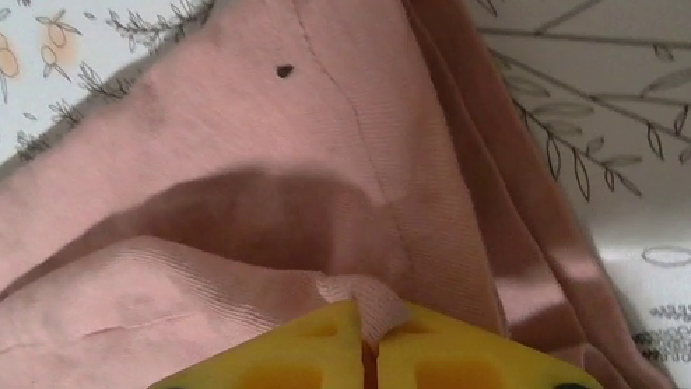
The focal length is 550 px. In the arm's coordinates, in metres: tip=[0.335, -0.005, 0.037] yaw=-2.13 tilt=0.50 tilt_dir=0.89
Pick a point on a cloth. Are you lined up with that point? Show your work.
Cloth: pixel (328, 149)
Spot straight below the gripper: (397, 286)
Gap right in the image ~ -0.017 m
Gap up in the image ~ 0.022 m
Image right, in the arm's axes = (cos(yaw), sin(yaw)) = (cos(-2.13), sin(-2.13)) = (-0.531, -0.848)
Image up, in the arm's axes = (-sin(yaw), cos(yaw)) = (0.848, -0.531)
Move = gap right * image right + gap up * image up = -0.017 * (-0.531, -0.848) + 0.022 * (0.848, -0.531) = (0.028, 0.003) m
Target = tip + move = (0.335, -0.005) + (0.028, 0.003) = (0.363, -0.002) m
Distance to move = sqrt(0.028**2 + 0.003**2) = 0.028 m
Lined up (within 0.02 m)? 0.028 >= 0.02, so no
